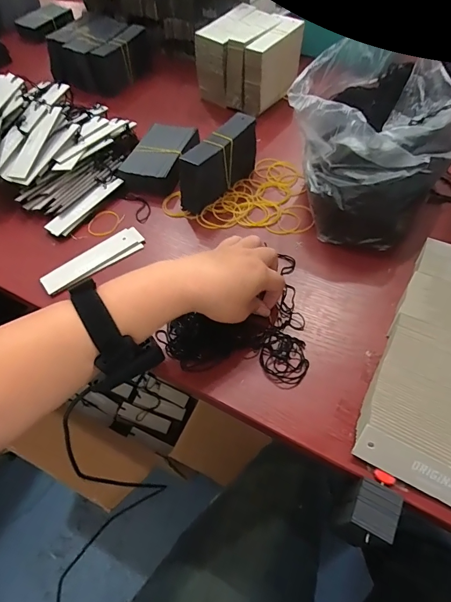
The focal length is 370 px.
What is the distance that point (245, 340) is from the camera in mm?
393

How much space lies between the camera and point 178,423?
35.33 inches

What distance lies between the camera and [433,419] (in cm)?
30.9

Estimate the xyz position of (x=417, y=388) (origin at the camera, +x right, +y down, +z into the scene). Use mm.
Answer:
(167, 76, 322)

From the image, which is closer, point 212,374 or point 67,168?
point 212,374

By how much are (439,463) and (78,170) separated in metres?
0.565

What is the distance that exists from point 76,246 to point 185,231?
0.487ft

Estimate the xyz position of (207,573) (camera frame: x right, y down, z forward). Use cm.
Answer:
(-2.1, 32.5, 44.1)

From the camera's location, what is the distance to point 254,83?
0.601 m

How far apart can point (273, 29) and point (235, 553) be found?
76.8 cm

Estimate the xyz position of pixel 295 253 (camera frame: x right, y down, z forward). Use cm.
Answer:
(8.7, -6.0, 46.2)

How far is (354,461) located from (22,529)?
96.7 cm

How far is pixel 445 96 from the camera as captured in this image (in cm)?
43.1

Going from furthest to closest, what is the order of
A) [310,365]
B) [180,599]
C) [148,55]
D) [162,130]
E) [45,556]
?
[45,556], [148,55], [162,130], [180,599], [310,365]

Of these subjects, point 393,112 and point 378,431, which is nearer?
point 378,431

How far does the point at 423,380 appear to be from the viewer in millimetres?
326

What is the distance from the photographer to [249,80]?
60.4cm

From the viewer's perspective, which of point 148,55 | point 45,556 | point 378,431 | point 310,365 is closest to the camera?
point 378,431

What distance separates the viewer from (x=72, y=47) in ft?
2.222

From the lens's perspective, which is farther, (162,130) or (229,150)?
(162,130)

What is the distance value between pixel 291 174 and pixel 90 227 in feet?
0.993

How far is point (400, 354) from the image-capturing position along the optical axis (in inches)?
13.43

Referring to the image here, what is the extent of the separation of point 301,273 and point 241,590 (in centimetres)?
37.8
